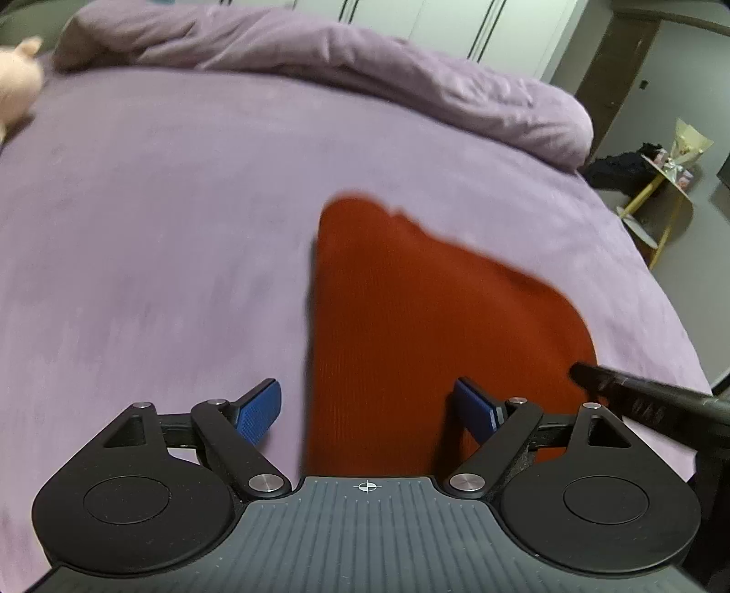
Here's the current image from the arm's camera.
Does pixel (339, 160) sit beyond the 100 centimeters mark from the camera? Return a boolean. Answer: False
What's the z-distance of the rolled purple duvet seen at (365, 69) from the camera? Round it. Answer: 66 centimeters.
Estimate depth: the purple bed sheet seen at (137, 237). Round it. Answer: 24 centimeters.
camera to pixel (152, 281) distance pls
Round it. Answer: 22 centimeters.
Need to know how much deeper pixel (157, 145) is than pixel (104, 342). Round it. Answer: 17 centimeters.
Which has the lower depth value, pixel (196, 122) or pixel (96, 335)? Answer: Pixel (96, 335).
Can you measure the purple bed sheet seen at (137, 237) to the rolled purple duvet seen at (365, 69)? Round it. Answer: 67 centimeters.
